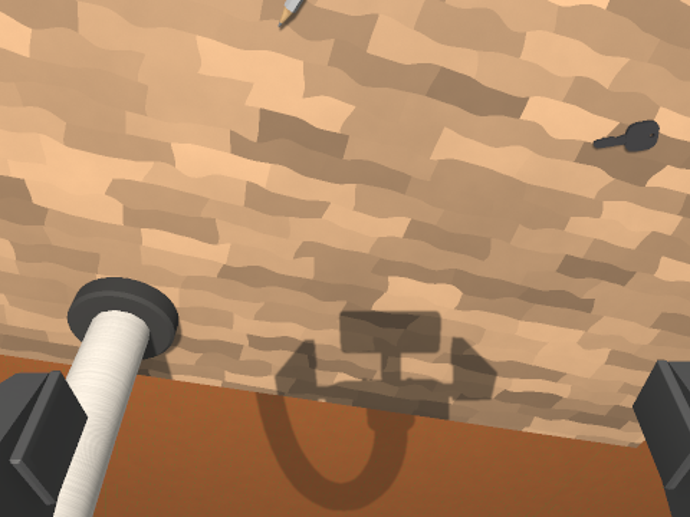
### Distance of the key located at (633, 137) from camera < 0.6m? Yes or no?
Yes.

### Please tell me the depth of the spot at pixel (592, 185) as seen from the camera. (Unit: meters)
0.442

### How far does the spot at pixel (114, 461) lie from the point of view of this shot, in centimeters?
226.7

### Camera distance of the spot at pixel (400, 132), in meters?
0.415

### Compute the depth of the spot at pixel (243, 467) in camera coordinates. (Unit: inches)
90.4

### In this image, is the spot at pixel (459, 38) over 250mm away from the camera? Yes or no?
Yes.

